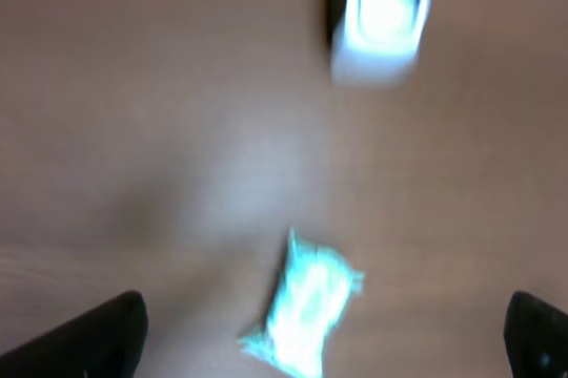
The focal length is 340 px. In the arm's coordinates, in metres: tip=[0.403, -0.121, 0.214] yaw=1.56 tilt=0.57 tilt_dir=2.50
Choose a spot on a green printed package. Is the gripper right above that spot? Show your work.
Green printed package: pixel (320, 282)
Going straight down, the gripper lands at: (229, 227)
Gap right in the picture ≈ 0.078 m
Gap up in the picture ≈ -0.050 m
Picture right, in the arm's axes = (cos(yaw), sin(yaw)) = (cos(1.56), sin(1.56)) = (0.011, 1.000)
Picture up, in the arm's axes = (-sin(yaw), cos(yaw)) = (-1.000, 0.011)
Move = gap right * picture right + gap up * picture up = 0.078 * (0.011, 1.000) + (-0.050) * (-1.000, 0.011) = (0.051, 0.077) m
New position = tip + move = (0.403, -0.121) + (0.051, 0.077) = (0.454, -0.044) m
Distance to move = sqrt(0.051^2 + 0.077^2) = 0.092 m
Lined up (within 0.02 m)? 0.092 >= 0.02, so no
